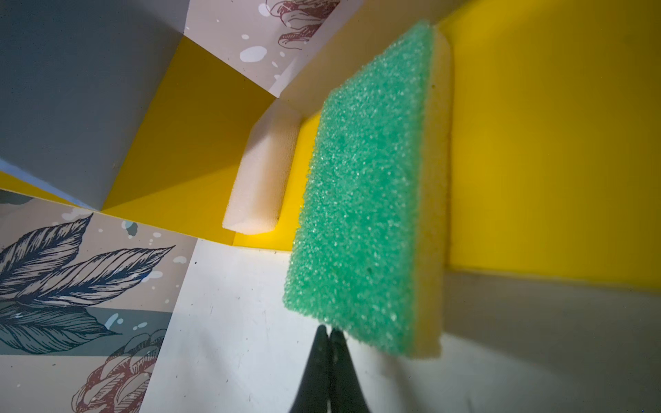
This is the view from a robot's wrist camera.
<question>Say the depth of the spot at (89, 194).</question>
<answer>17.6 cm</answer>
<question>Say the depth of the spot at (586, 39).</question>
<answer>6.7 cm</answer>
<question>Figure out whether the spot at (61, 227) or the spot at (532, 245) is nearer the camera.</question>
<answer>The spot at (532, 245)</answer>
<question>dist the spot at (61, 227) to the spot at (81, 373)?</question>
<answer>27.2 cm</answer>
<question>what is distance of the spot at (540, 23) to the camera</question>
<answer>7.8 cm</answer>
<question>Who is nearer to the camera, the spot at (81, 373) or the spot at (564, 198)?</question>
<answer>The spot at (564, 198)</answer>
